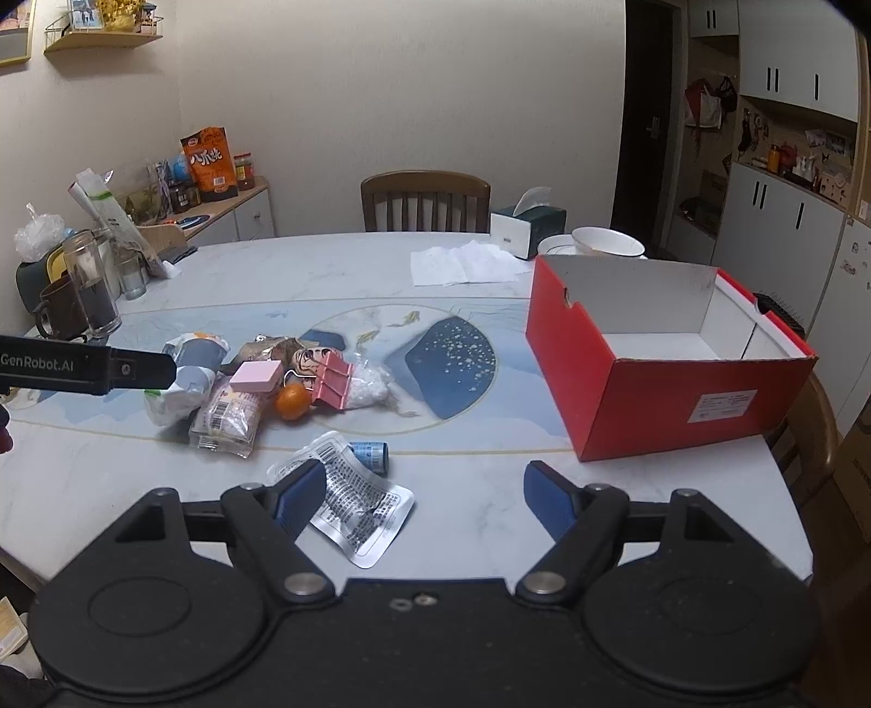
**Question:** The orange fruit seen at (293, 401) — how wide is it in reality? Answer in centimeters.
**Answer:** roughly 3.6 cm

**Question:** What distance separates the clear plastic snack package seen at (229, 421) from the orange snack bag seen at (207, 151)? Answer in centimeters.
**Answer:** roughly 118.8 cm

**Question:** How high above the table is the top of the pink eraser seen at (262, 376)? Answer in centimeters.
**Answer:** roughly 5.1 cm

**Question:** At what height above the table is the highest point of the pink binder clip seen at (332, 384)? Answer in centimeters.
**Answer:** roughly 4.1 cm

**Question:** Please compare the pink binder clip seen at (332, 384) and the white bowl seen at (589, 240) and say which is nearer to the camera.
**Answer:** the pink binder clip

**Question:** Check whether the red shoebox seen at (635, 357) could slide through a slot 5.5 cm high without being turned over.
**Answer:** nope

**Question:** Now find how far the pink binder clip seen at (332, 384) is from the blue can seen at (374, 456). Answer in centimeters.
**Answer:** roughly 10.0 cm

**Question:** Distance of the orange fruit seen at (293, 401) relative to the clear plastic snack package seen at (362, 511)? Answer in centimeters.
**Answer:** roughly 13.5 cm

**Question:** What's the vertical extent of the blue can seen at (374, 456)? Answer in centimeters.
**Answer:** roughly 2.6 cm

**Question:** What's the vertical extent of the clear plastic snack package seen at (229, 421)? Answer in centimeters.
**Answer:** roughly 4.3 cm

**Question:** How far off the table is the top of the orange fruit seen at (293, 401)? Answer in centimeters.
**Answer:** roughly 3.3 cm

